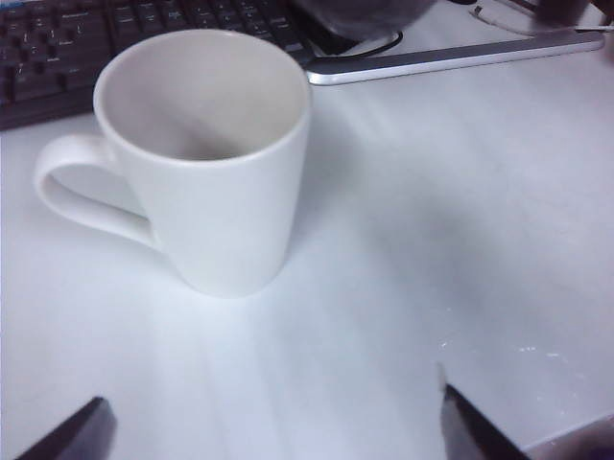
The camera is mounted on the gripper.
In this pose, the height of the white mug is 122 mm.
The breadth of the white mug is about 93 mm.
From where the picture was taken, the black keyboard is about 327 mm away.
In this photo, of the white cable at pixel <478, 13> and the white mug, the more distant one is the white cable.
